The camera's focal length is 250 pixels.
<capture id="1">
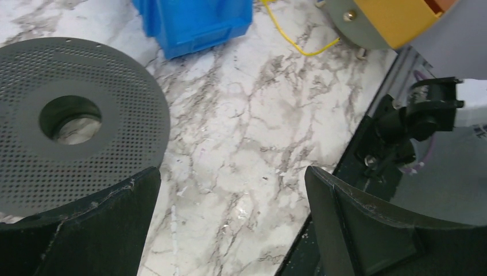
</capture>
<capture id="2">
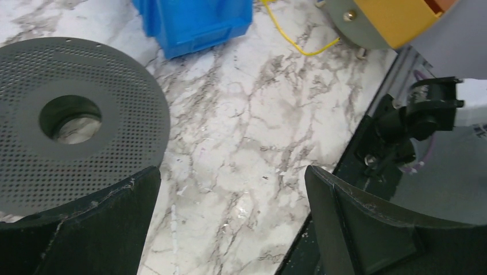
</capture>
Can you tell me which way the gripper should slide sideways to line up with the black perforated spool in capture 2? left
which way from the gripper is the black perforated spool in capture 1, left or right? left
